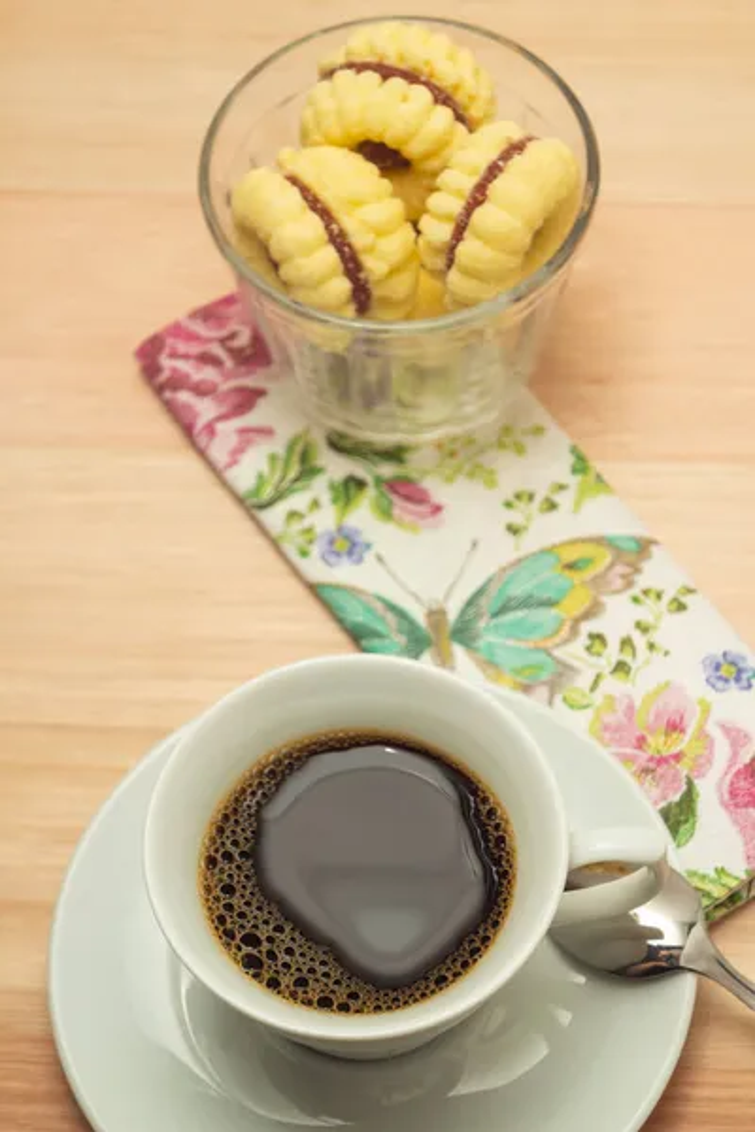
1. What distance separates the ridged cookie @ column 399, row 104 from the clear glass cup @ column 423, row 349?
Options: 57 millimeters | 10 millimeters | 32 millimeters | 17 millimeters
57 millimeters
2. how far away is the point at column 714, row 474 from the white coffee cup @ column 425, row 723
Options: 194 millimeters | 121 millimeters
121 millimeters
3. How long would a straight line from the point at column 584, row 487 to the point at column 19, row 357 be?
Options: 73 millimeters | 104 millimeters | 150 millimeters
150 millimeters
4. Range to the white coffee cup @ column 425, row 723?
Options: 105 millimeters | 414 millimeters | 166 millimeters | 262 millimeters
414 millimeters
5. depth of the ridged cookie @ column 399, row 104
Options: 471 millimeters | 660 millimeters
471 millimeters
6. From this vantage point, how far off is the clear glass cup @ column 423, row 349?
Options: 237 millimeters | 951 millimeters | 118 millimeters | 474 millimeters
474 millimeters
